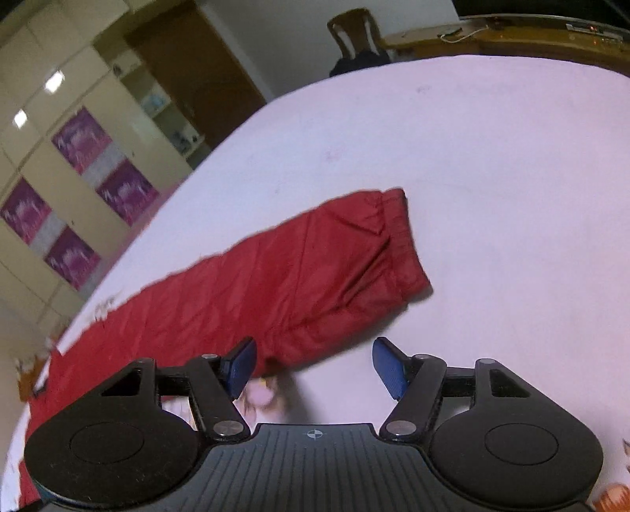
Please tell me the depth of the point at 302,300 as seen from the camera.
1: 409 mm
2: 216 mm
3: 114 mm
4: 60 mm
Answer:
2
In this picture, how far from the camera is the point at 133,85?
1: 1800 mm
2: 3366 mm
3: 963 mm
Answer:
1
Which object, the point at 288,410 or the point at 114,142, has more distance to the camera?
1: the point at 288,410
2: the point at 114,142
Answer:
2
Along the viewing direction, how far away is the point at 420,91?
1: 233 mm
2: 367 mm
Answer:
2
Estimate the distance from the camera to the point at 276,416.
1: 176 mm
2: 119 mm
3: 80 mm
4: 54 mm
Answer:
1
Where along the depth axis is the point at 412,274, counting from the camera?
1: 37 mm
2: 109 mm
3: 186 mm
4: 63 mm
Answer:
3
